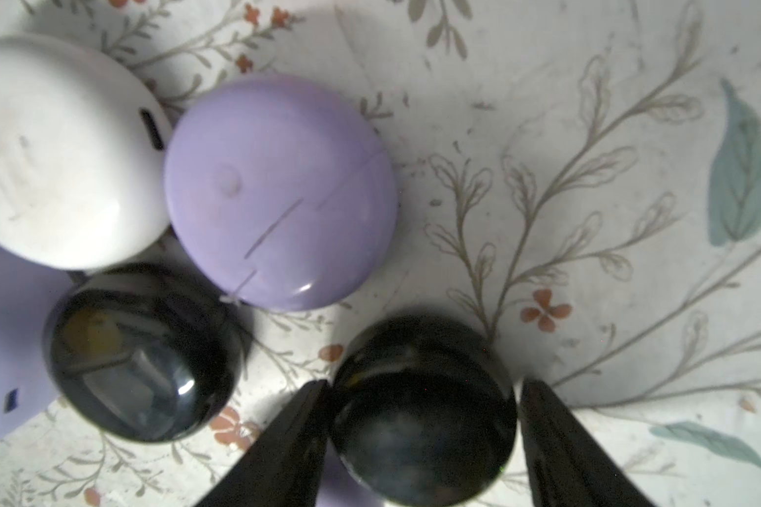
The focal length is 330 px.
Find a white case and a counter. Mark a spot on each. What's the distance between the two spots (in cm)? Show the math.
White case: pixel (56, 150), depth: about 6.7 cm
Counter: pixel (634, 175), depth: about 7.6 cm
Gap in the image plane: about 12.3 cm
Depth gap = 7.6 - 6.7 = 0.9 cm
Total distance = sqrt(gap in the image plane^2 + depth gap^2) = sqrt(12.3^2 + 0.9^2) = 12.3 cm
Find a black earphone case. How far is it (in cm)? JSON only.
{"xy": [423, 426], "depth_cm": 7.7}
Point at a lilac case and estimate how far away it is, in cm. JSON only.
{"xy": [282, 191], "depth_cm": 6.4}
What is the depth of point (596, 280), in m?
0.084
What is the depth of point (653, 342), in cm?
8.7
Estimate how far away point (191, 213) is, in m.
0.068
